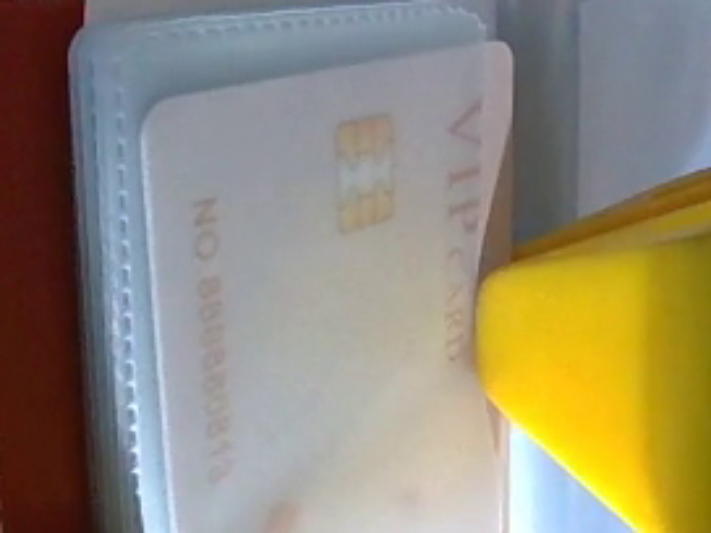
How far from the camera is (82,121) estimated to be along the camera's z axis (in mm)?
84

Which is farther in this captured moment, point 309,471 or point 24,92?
point 309,471

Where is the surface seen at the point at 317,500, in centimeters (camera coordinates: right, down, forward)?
(-0.4, 2.4, 10.5)

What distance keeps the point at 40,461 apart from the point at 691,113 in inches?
4.79

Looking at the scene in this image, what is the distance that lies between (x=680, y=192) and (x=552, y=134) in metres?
0.019

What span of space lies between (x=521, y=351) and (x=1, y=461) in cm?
5.5

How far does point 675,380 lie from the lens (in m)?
0.095

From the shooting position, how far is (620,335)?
3.90 inches

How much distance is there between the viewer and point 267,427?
9.8 centimetres

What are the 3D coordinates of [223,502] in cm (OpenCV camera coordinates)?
(-1.2, 2.1, 9.5)

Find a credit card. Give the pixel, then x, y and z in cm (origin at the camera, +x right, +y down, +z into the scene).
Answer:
(325, 361), at (-0.3, 0.9, 10.3)

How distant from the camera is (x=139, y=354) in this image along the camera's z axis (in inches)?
3.44

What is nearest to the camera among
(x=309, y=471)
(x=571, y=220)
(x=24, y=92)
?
(x=24, y=92)

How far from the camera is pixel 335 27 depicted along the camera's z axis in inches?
3.86

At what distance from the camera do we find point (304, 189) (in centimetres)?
9.6

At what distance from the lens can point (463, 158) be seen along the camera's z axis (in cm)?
11.5

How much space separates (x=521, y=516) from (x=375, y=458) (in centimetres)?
3.8

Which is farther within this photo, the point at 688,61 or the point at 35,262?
the point at 688,61
